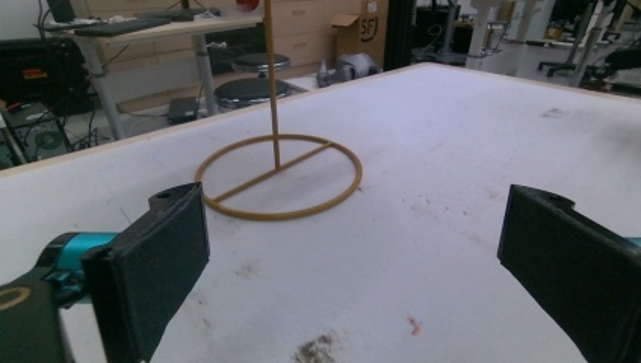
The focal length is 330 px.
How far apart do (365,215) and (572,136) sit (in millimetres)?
308

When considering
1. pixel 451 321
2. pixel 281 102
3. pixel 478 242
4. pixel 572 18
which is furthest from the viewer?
pixel 572 18

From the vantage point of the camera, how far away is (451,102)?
0.504 m

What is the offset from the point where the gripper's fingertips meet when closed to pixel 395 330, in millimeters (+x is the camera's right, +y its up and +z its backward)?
(31, -73, -63)

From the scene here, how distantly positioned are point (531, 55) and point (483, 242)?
459.6 centimetres

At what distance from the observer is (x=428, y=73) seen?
0.656 meters

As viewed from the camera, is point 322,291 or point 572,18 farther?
point 572,18

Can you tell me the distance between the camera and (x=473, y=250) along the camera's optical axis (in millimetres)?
228

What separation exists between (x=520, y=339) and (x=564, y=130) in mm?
342

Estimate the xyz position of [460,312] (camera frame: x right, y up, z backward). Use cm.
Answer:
(8.0, -7.4, -18.6)

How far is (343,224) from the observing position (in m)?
0.253

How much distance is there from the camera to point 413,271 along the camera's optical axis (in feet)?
0.696

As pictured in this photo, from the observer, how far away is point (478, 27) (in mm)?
2062

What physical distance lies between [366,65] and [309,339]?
248.9cm

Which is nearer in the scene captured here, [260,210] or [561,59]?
[260,210]

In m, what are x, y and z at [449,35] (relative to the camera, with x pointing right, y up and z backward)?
(1.369, 1.550, -3.464)

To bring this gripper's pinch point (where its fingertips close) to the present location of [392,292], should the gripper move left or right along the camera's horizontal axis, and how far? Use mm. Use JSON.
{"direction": "right", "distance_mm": 34}

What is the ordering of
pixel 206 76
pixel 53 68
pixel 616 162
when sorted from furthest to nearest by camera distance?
pixel 53 68
pixel 206 76
pixel 616 162

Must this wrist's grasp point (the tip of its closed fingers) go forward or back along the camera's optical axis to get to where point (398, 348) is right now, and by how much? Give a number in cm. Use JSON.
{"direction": "forward", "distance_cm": 5.4}

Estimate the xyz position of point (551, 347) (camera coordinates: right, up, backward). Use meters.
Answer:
(0.119, -0.085, -0.168)

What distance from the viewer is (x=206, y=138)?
1.286ft

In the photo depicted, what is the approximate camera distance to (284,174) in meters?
0.318

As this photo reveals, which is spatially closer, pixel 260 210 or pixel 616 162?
pixel 260 210

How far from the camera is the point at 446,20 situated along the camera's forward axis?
133.94 inches

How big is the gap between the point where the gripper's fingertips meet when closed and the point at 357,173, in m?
0.204

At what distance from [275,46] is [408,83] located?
95.34 inches

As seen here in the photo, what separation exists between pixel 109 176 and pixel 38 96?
242.5cm
